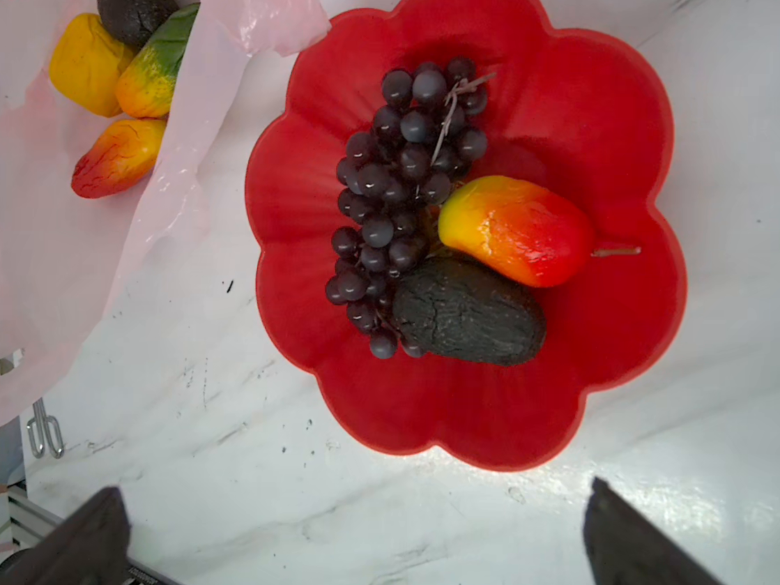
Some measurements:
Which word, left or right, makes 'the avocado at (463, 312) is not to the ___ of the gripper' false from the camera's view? Right
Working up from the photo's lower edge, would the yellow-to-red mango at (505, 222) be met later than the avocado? Yes
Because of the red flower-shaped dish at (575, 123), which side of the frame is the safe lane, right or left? Left
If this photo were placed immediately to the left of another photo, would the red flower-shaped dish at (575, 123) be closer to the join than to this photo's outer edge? Yes
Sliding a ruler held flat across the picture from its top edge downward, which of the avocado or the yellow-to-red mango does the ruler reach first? The yellow-to-red mango
